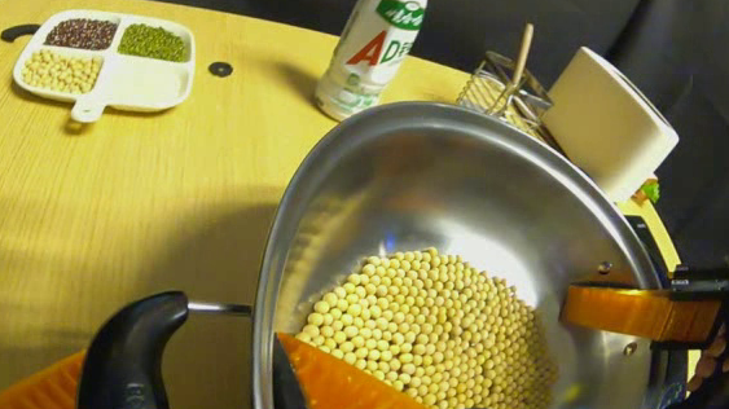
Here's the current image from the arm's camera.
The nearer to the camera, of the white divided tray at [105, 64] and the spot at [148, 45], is the white divided tray at [105, 64].
